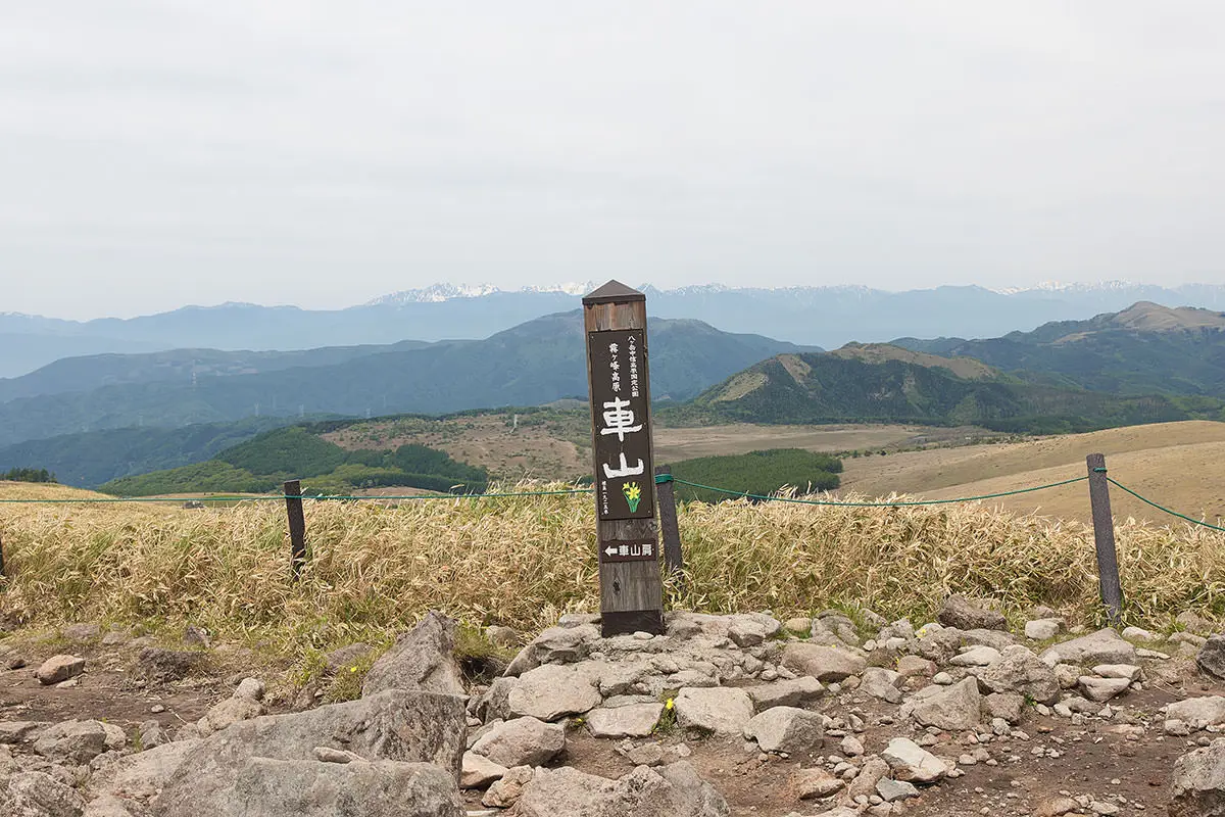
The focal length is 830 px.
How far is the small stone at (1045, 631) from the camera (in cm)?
740.4
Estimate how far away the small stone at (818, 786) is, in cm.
455.5
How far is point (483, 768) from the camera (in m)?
4.83
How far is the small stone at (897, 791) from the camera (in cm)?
439.8
